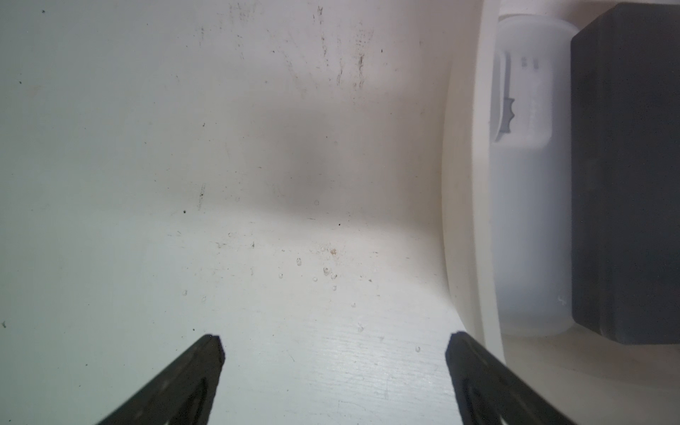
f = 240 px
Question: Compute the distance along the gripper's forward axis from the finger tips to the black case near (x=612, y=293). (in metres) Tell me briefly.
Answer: The gripper's remaining advance to be level with the black case near (x=612, y=293) is 0.045 metres.

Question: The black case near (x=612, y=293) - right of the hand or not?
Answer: Yes.

